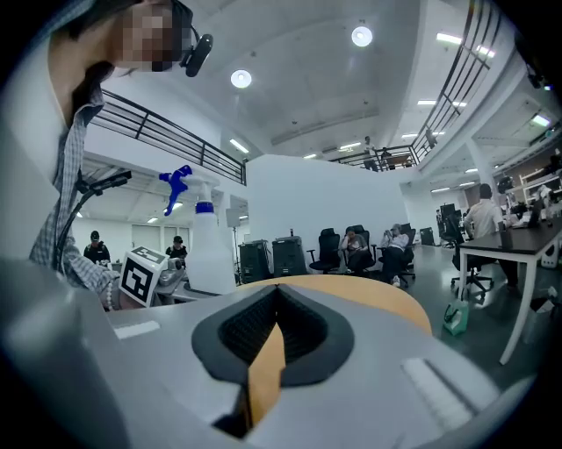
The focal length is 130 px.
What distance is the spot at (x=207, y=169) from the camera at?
2.47 m.
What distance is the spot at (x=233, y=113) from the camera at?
3.14 m.
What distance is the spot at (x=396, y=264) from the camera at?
1.60 m.
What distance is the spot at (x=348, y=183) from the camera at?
2.50 m.
